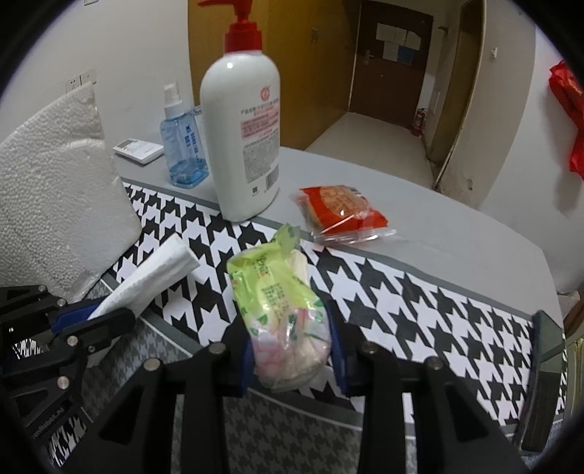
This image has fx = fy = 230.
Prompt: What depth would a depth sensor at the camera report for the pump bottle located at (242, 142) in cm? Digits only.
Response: 14.0

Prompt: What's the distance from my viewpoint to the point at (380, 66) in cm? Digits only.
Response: 223.9

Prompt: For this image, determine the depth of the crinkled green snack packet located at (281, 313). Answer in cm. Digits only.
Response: 8.9

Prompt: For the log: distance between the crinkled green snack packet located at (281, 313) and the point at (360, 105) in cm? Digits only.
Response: 371.8

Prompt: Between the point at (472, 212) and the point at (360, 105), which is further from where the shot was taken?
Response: point at (360, 105)

